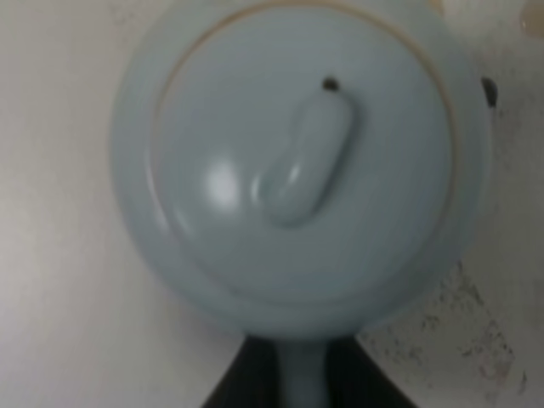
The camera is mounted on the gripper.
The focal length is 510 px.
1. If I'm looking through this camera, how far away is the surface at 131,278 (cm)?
The surface at 131,278 sits about 17.2cm away.
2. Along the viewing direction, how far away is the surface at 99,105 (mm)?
Looks like 166mm.
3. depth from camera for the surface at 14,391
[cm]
The depth is 17.0cm.
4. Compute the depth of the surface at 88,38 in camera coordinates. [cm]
Estimated at 16.4cm.
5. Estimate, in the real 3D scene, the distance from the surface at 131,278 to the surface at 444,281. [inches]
Estimated: 4.2in.
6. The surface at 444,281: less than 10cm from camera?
No
